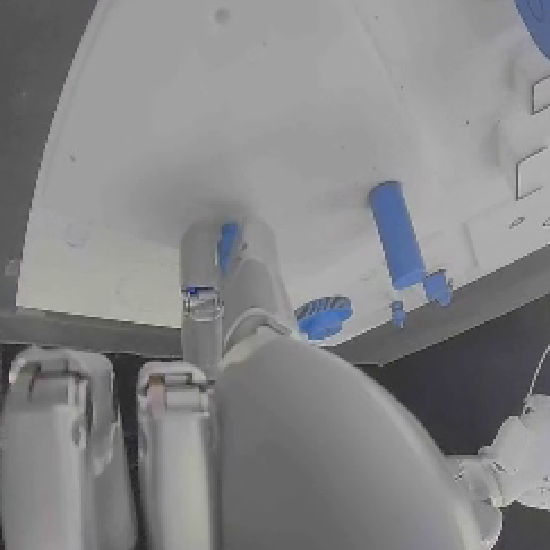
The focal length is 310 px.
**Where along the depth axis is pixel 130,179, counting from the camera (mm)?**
106 mm

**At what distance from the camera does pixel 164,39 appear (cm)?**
7.2 cm

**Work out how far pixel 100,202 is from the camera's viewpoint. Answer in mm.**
110 mm

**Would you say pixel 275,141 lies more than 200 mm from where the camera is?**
no

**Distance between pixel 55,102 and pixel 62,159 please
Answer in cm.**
1.6 cm

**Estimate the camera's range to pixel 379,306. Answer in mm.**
326 mm

